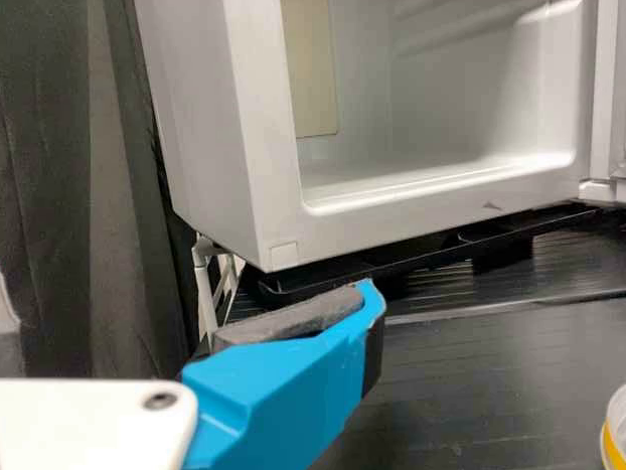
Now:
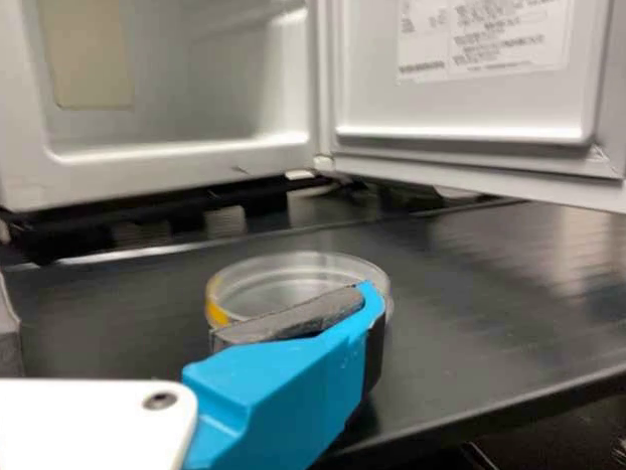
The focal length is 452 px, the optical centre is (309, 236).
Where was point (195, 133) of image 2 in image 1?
[403, 155]
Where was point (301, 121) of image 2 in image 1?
[564, 137]
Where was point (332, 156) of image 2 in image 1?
[612, 182]
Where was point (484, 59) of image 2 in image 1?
out of view
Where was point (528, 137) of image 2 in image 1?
out of view
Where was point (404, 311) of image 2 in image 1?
out of view
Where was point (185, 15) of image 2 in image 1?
[398, 27]
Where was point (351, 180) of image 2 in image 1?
[624, 209]
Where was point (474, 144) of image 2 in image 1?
out of view
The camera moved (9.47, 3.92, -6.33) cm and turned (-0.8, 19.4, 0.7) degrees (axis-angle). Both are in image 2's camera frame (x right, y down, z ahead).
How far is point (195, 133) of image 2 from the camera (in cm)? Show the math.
Match in image 1: (403, 155)
Lens distortion: small
With the camera's turn undone = (403, 155) rotated by (0.8, -19.4, -0.7) degrees = (247, 149)
Parallax in x = 247 - 195 = 52 px
Pixels from centre = 247 - 309 = -62 px
Depth = (focal length * move right - pixels from centre * move ahead) / parallax = (452 * 9.47 - (-62) * (-6.33)) / 52 = (4280.44 - 392.46) / 52 = 3887.98 / 52 = 74.8 cm
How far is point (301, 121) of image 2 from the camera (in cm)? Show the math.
Match in image 1: (564, 137)
Lens distortion: small
With the camera's turn undone = (564, 137) rotated by (0.8, -19.4, -0.7) degrees = (388, 140)
Parallax in x = 388 - 301 = 87 px
Pixels from centre = 388 - 309 = 79 px
Depth = (focal length * move right - pixels from centre * move ahead) / parallax = (452 * 9.47 - 79 * (-6.33)) / 87 = (4280.44 - (-500.07)) / 87 = 4780.51 / 87 = 54.9 cm
